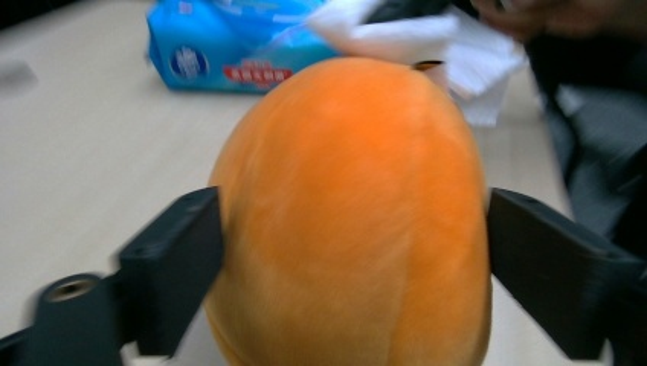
The photo places the spot at (429, 288) at a depth of 0.069 metres.
The photo places the spot at (322, 270) at a depth of 0.071 metres.
The photo places the spot at (504, 252) at a depth of 0.081 metres.
The photo places the spot at (577, 247) at a depth of 0.063 metres.
The photo places the spot at (209, 232) at a depth of 0.080 metres.
The photo places the spot at (156, 104) at a depth of 0.304 metres.
The estimated depth of the spot at (75, 221) from the camera is 0.212 metres.
